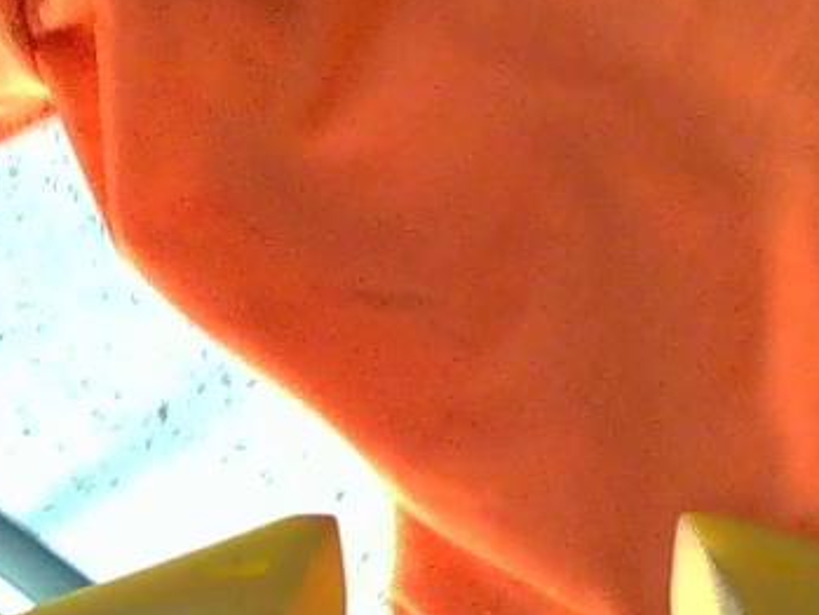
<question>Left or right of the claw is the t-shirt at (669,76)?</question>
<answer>Right</answer>
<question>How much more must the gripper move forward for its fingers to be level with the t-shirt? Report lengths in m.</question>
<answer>About 0.096 meters</answer>
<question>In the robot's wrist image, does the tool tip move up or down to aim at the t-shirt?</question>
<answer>Up</answer>
